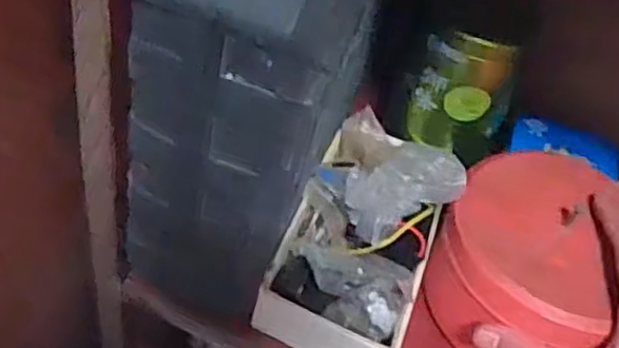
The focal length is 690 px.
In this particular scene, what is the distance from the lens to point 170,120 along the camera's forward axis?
313mm

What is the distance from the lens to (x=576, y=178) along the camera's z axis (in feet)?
1.480

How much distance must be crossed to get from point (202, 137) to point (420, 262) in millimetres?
186

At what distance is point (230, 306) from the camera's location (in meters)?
0.413

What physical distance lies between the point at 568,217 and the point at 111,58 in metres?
0.285

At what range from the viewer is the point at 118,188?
1.208 ft

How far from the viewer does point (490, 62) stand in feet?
1.488

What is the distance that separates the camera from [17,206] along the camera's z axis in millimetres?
340

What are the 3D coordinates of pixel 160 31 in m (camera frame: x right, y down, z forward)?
(-0.062, -0.059, 0.276)

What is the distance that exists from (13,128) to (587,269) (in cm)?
31.7

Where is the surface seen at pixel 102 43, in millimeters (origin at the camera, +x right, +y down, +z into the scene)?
(-90, -56, 285)

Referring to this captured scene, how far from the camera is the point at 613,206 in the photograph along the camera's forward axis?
43.8cm

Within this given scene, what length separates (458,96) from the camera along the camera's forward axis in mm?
468

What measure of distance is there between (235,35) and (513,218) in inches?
9.28

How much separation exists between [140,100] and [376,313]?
18.9cm

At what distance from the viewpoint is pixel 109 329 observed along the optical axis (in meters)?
0.478

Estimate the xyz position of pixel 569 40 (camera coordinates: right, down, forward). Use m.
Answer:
(0.191, -0.101, 0.526)

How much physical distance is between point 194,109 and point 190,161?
1.27 inches
